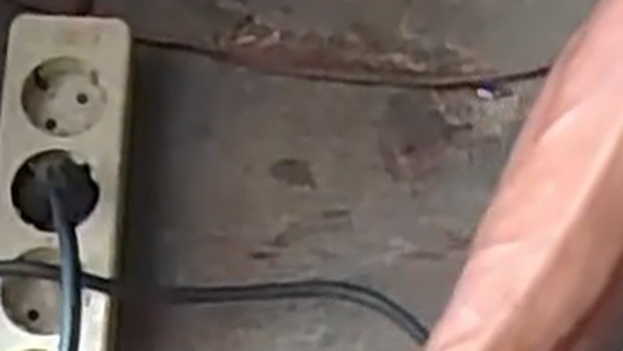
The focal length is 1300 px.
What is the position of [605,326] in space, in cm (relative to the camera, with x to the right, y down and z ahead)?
(8.8, 4.6, 40.0)

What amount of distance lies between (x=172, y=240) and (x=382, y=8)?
15.8cm

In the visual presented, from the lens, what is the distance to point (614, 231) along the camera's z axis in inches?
15.54

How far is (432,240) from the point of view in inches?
23.75

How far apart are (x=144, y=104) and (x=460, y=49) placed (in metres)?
0.157

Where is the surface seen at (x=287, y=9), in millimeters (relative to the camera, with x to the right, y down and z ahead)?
(-12, -81, 639)

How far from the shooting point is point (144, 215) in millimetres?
585

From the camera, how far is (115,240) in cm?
54.3

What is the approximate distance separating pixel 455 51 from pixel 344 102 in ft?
0.200

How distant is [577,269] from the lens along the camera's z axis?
15.44 inches

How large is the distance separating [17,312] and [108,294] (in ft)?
0.141

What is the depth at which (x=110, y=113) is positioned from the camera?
0.567 meters

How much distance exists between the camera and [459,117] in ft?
2.054

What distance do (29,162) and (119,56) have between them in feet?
0.203

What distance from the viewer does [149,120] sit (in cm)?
60.0

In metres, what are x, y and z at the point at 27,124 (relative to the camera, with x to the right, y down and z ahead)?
(-0.123, -0.022, 0.558)

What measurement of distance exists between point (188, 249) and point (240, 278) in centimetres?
2.7

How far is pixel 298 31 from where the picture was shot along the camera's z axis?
636 mm
